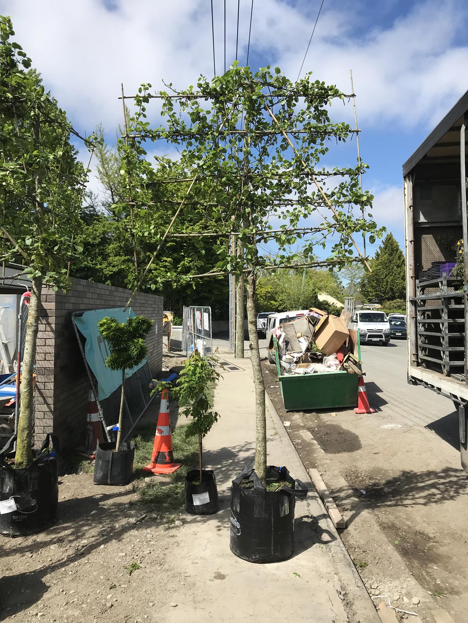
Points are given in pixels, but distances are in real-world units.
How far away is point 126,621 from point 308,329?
865 centimetres

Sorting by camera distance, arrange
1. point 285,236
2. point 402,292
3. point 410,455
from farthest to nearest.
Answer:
point 402,292 → point 410,455 → point 285,236

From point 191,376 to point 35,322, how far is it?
158 centimetres

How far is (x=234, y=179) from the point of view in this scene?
3.76m

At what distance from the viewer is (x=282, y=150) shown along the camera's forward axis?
4.04 m

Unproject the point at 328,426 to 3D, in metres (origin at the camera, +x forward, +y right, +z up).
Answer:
(8.17, 1.75, -2.12)

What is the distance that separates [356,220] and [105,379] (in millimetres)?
4302

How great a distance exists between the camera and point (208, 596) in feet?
10.1

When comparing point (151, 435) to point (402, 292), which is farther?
point (402, 292)

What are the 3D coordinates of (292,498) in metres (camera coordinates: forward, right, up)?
(3.62, 0.47, -1.52)

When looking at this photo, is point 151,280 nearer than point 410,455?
Yes

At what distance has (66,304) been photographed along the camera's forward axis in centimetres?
590

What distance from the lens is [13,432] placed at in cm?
593

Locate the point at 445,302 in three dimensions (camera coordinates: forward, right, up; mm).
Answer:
(5426, 2579, 109)

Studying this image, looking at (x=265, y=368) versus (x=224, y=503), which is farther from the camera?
(x=265, y=368)

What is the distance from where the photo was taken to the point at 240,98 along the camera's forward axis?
3752 mm

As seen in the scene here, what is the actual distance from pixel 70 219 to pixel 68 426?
2.87m

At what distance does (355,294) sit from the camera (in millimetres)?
71875

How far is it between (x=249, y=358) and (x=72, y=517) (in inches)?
590

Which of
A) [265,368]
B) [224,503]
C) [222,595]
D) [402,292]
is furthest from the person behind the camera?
[402,292]

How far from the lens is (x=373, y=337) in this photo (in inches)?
901

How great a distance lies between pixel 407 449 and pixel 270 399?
4.27 m

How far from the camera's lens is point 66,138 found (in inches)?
183
